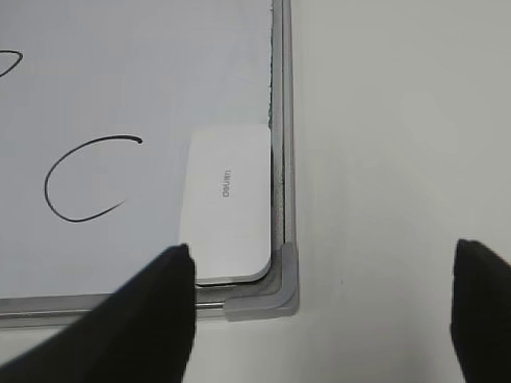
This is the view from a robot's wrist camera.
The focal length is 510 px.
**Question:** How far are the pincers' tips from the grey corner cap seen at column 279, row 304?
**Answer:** Around 224mm to the grey corner cap seen at column 279, row 304.

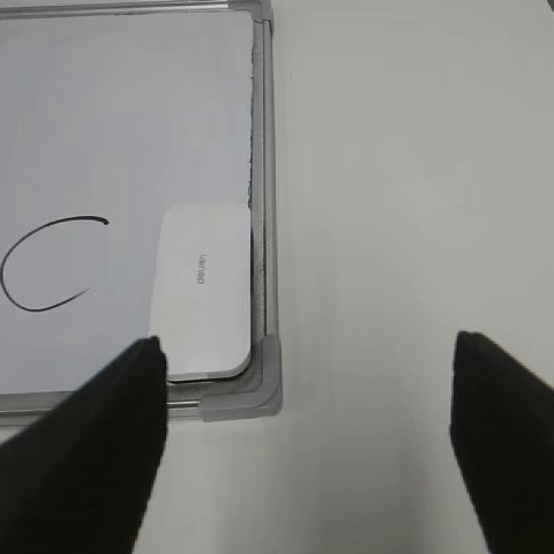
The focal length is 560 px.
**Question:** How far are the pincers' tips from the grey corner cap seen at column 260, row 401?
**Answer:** Around 224mm to the grey corner cap seen at column 260, row 401.

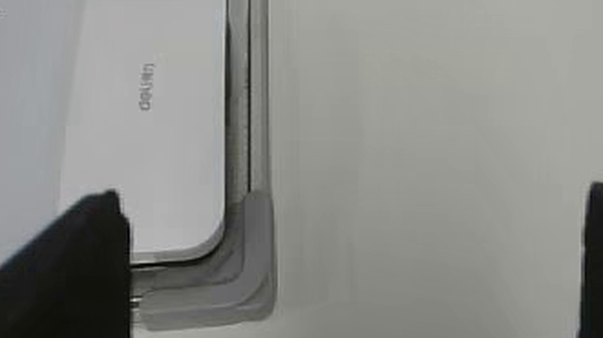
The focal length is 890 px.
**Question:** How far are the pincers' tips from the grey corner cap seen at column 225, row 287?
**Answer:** Around 225mm to the grey corner cap seen at column 225, row 287.

